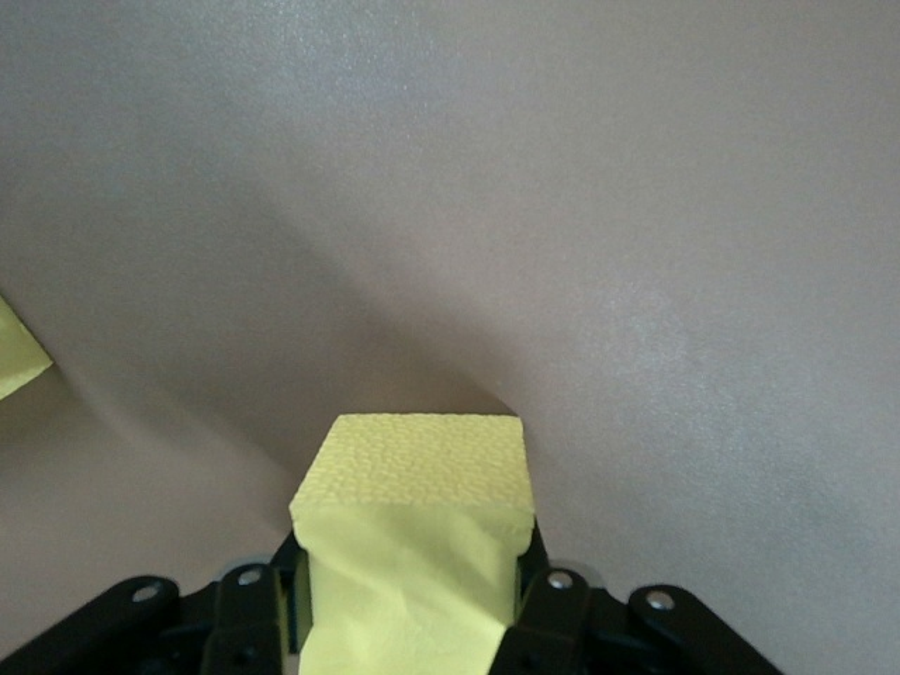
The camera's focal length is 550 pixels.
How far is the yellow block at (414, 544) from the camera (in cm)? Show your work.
Real span ≈ 5.4 cm
Edge pixels: (301, 544), (528, 544)
Apparent span = 528 - 301 = 227 px
Distance = focal length * real span / apparent span = 550 * 5.4 / 227 = 13.1 cm
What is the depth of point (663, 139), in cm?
15.9
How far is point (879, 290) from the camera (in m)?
0.17
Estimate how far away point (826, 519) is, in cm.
18.2
